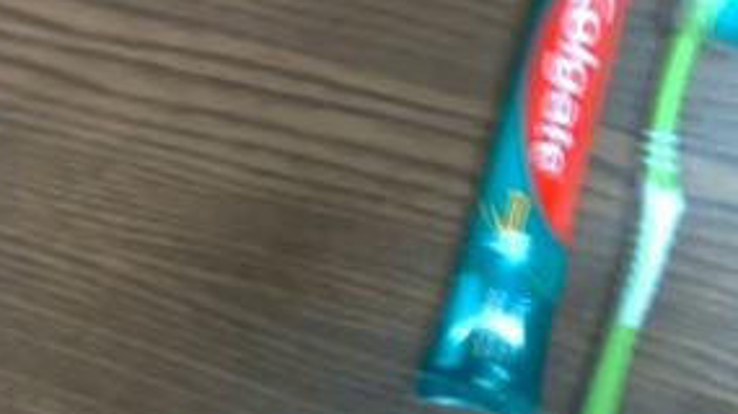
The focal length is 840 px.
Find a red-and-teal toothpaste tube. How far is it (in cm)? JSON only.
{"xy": [488, 350], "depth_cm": 22.4}
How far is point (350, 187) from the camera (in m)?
0.23
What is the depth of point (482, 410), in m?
0.23
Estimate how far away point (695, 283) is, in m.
0.23
